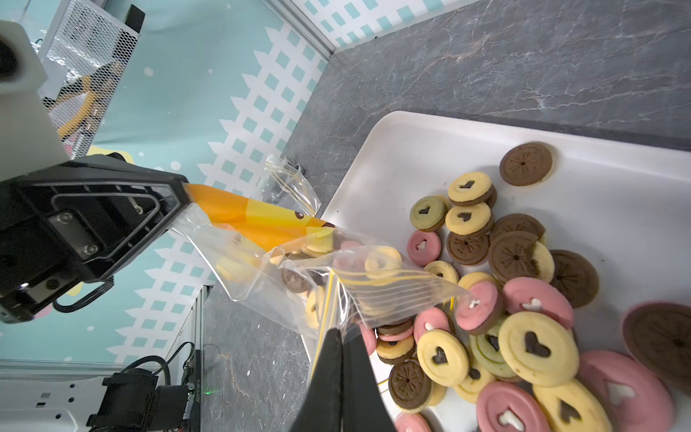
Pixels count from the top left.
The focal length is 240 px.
For alignment with the tray @ (620, 188), what lateral step should the arm take? (Unit: millimeters) No need to be exact. Just the number. Count left as positive.
-159
If the end effector travels 100 millimeters straight along where it's pointed, does it stop short of the tray @ (620, 188)? Reply YES or NO.
NO
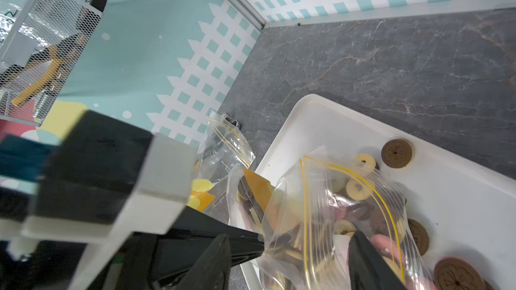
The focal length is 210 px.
For alignment with the ziploc bag @ (227, 151), what lateral step should the arm take? (Unit: millimeters) No need to be exact. Just the number. Use signs: + is left.
127
If the end effector travels 700 millimeters straight along where it's pointed, does it stop short of the ziploc bag @ (227, 151)? Reply YES or NO.
NO
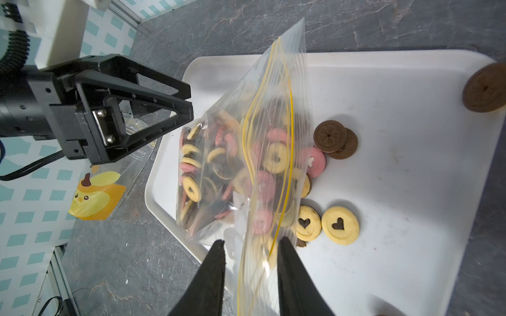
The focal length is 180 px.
For alignment with the tray @ (410, 182), what lateral step should the arm take? (Unit: millimeters) No need to be exact. Just the number. Positive means left.
-133
If the end effector travels 26 millimeters straight along where it's pointed, does it stop short of the tray @ (410, 182)? Reply YES or NO.
YES
